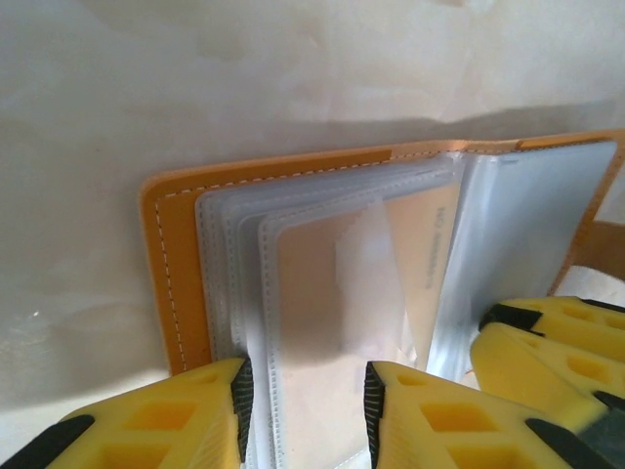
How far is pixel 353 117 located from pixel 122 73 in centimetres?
5.0

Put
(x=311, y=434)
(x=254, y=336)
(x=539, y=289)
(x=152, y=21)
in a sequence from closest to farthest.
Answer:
(x=152, y=21)
(x=254, y=336)
(x=311, y=434)
(x=539, y=289)

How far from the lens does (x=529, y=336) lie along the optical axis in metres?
0.119

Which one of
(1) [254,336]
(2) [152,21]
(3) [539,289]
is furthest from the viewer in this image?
(3) [539,289]

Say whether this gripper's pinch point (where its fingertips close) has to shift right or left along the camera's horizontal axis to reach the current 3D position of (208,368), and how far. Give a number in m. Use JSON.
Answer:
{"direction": "left", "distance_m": 0.022}

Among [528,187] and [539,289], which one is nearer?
[528,187]

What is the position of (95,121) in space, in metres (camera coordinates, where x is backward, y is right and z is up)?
(-0.067, -0.037, 0.021)

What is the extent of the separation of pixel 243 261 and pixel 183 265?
0.015 metres

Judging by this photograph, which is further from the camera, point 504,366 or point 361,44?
point 504,366

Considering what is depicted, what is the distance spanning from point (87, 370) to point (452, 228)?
0.101 m

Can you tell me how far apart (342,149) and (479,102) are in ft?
0.151

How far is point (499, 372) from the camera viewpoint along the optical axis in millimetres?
120

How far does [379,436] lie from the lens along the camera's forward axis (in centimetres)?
7.9

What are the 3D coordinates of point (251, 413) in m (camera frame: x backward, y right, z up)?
(-0.096, -0.014, -0.044)

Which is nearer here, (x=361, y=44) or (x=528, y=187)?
(x=361, y=44)

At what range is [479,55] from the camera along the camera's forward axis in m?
0.100

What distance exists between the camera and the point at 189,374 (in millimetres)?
80

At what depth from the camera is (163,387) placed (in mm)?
74

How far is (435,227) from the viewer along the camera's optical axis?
0.105 metres

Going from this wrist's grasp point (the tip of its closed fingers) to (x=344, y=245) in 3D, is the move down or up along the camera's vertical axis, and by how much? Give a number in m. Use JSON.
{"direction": "up", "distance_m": 0.032}

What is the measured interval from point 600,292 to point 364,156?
0.621 feet

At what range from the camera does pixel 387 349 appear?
0.113m

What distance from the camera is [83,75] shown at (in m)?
0.064

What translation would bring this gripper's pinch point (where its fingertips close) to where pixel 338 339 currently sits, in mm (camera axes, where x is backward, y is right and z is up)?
(-6, 8, 8)

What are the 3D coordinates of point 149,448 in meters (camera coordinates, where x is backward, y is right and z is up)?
(-0.058, -0.024, -0.032)

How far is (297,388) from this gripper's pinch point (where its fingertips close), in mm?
9

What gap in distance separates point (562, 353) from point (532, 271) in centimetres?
4.2
